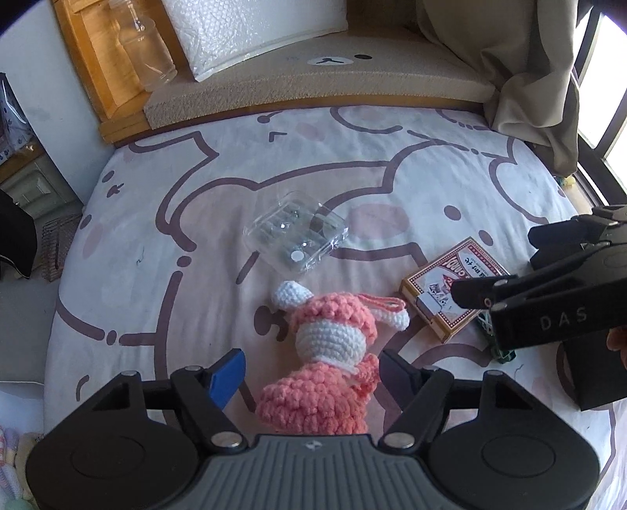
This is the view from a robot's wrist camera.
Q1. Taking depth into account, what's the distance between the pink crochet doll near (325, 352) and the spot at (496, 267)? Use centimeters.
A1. About 17.0 centimeters.

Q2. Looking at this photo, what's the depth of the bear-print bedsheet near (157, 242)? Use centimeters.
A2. About 26.2 centimeters.

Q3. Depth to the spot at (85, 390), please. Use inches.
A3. About 7.6 inches.

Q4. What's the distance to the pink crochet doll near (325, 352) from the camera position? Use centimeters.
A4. About 16.8 centimeters.

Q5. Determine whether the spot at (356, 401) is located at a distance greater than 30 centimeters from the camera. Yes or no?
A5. No.

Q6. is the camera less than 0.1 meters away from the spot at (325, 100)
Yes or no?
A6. No.

